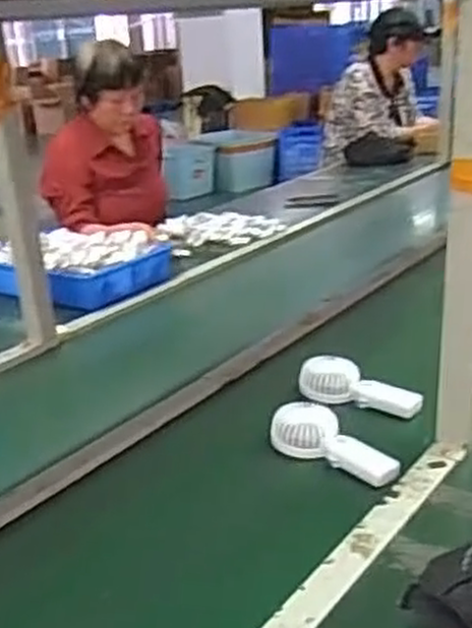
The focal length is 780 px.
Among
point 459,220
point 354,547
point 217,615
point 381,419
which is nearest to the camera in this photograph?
point 217,615

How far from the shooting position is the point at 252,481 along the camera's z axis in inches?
40.15

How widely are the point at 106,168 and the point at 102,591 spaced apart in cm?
179.6

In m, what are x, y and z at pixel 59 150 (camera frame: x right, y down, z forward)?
(-0.519, -0.473, 2.319)

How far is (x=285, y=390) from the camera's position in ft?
4.25

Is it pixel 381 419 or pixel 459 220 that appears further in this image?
pixel 381 419

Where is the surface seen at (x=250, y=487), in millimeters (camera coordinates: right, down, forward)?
(19, 227, 1005)

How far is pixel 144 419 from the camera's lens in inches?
47.23

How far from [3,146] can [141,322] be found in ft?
1.54

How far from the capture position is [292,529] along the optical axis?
88.2 centimetres

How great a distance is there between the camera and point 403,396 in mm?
1176

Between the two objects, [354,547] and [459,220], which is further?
[459,220]

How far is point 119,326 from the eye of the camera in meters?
1.65

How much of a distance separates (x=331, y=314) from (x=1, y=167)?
0.70 meters

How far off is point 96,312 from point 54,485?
721mm

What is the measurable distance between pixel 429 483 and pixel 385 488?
0.179 feet

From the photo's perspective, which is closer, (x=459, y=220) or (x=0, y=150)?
(x=459, y=220)

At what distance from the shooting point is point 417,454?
101.8 centimetres

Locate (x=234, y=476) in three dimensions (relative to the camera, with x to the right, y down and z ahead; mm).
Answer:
(-2, 219, 1039)

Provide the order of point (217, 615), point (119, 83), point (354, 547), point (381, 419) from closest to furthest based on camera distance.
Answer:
point (217, 615)
point (354, 547)
point (381, 419)
point (119, 83)

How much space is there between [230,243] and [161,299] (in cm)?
51.8

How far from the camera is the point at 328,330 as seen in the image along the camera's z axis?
61.14 inches

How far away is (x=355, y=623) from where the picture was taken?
2.377ft
